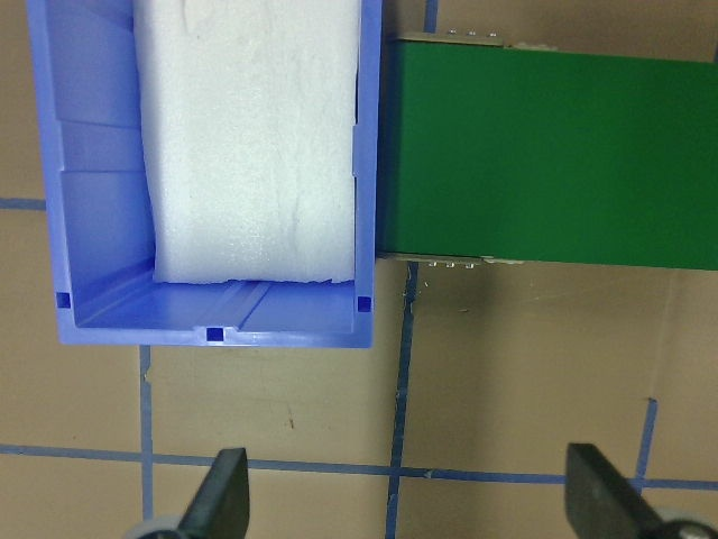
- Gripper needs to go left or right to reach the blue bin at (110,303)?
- left
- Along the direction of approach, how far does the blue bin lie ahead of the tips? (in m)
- 0.212 m
